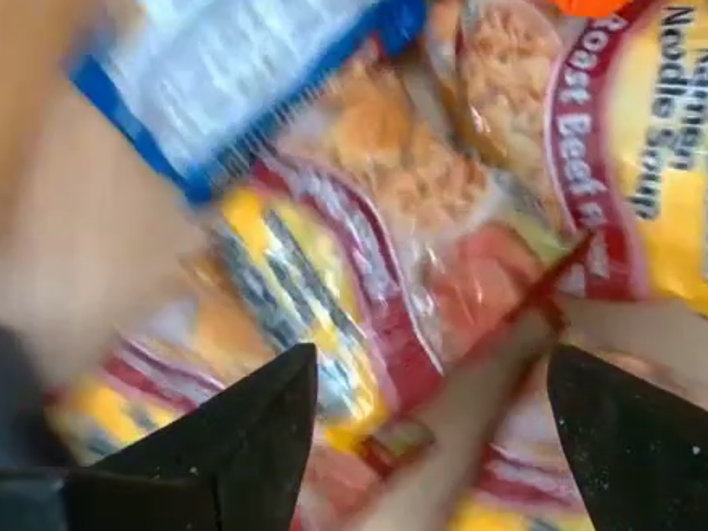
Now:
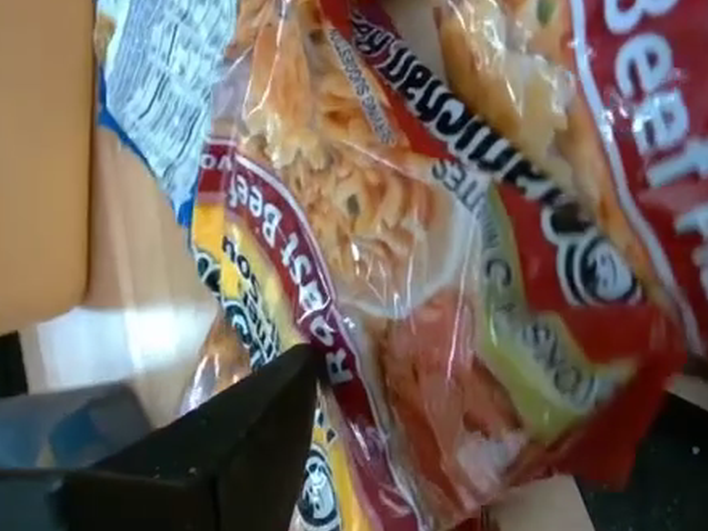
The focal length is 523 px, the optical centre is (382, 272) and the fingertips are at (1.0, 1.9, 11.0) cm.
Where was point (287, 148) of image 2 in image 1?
[361, 158]
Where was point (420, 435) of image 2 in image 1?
[451, 304]
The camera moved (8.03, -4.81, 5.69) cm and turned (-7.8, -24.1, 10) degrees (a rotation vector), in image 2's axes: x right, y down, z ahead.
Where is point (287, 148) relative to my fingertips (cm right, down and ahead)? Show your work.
Same point in image 1: (361, 158)
Lens distortion: small
Without the rotation = (361, 158) rotated by (7.8, 24.1, -10) degrees = (565, 55)
Shift in x = 565 - 287 = 278 px
Pixels from centre = 565 - 382 = 183 px
Depth = (focal length · move right - pixels from centre · move ahead) / shift = (523 · 8.03 - 183 · 5.69) / 278 = (4199.69 - 1041.27) / 278 = 3158.42 / 278 = 11.4 cm
Right of the camera = (x - centre x) · depth / focal length = (287 - 382) · 11.4 / 523 = -2.1 cm
Down from the camera = (y - centre y) · depth / focal length = (148 - 272) · 11.4 / 523 = -2.7 cm
Offset = (right, down, depth) - fingertips = (-2.1, -2.7, 11.4) - (1.0, 1.9, 11.0) = (-3.1, -4.6, 0.4) cm
If I closed now, would that point be between the fingertips? no
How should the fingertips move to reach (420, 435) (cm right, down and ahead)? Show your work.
Same point in image 1: (451, 304)
Lens distortion: small
Without the rotation = (451, 304) rotated by (7.8, 24.1, -10) degrees = (702, 195)
Shift in x = 702 - 420 = 282 px
Pixels from centre = 702 - 382 = 320 px
Depth = (focal length · move right - pixels from centre · move ahead) / shift = (523 · 8.03 - 320 · 5.69) / 282 = (4199.69 - 1820.8) / 282 = 2378.89 / 282 = 8.4 cm
Right of the camera = (x - centre x) · depth / focal length = (420 - 382) · 8.4 / 523 = 0.6 cm
Down from the camera = (y - centre y) · depth / focal length = (435 - 272) · 8.4 / 523 = 2.6 cm
Offset = (right, down, depth) - fingertips = (0.6, 2.6, 8.4) - (1.0, 1.9, 11.0) = (-0.4, 0.7, -2.6) cm
If I closed now, would that point be between the fingertips? maybe
